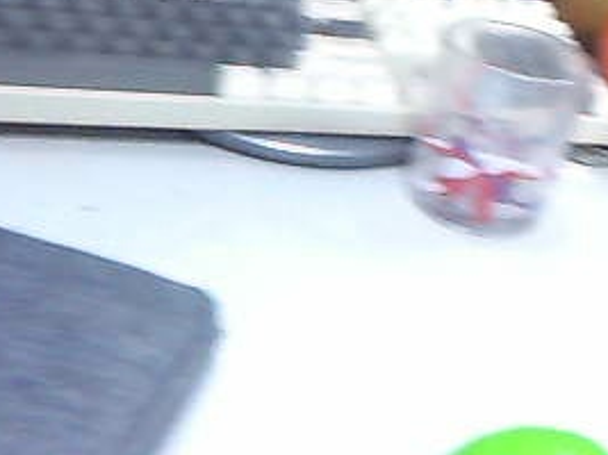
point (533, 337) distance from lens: 443 millimetres
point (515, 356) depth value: 430 millimetres
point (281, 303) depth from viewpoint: 437 millimetres
